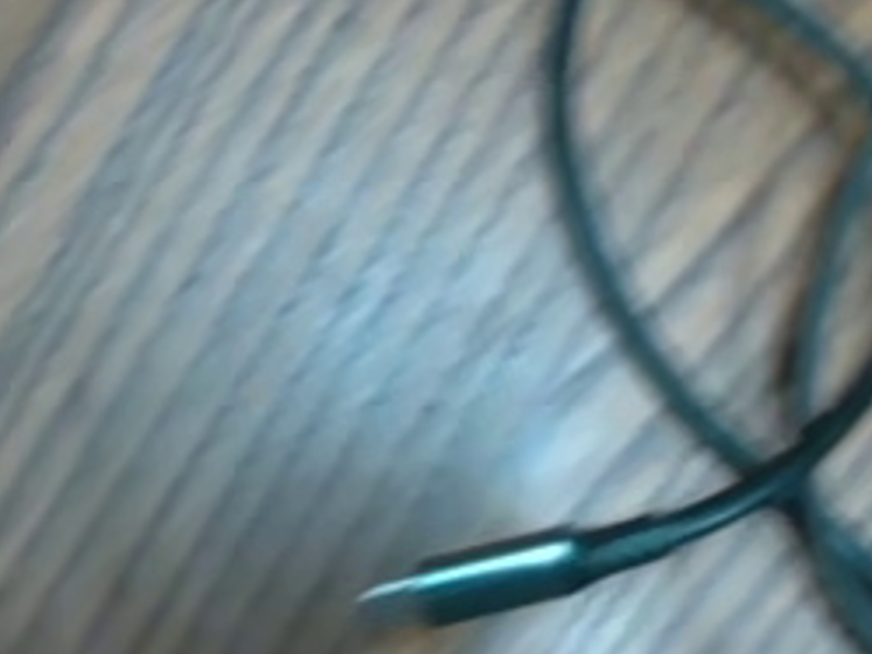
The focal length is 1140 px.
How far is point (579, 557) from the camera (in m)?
0.17
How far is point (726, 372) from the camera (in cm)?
18.4
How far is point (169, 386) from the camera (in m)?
0.18
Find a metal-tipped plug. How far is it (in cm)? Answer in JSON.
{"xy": [502, 575], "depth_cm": 16.0}
